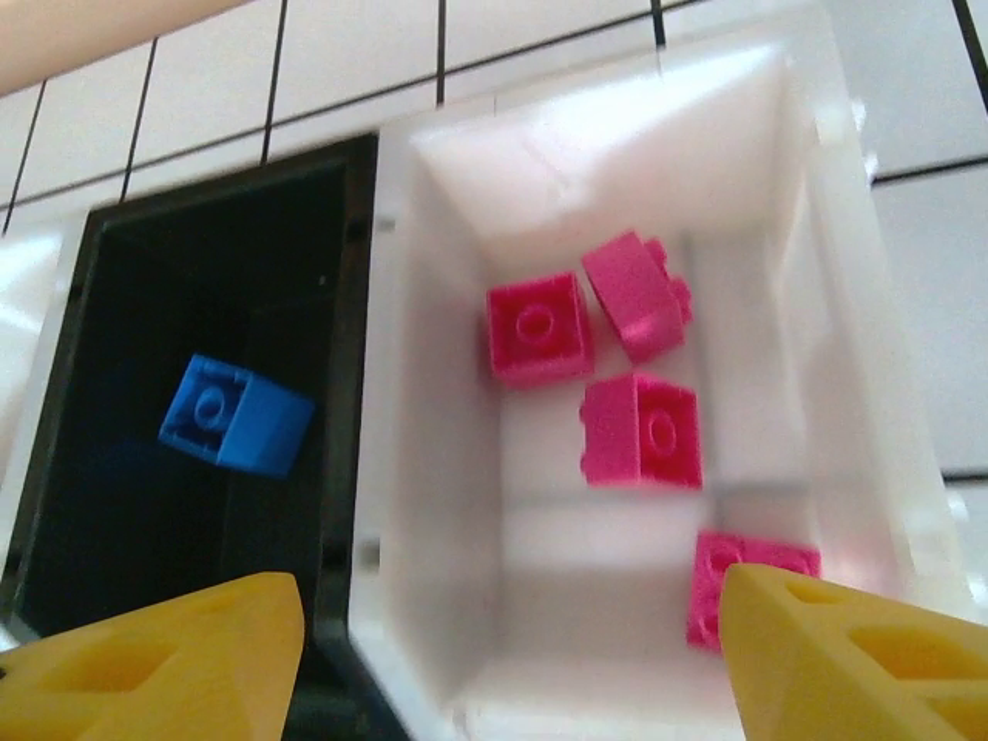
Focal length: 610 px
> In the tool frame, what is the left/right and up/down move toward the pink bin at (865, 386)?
71 mm right, 18 mm up.
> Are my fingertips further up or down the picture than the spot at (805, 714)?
Up.
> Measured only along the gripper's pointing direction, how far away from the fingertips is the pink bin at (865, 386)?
Roughly 38 mm.
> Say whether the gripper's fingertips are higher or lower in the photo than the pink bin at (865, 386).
Lower.
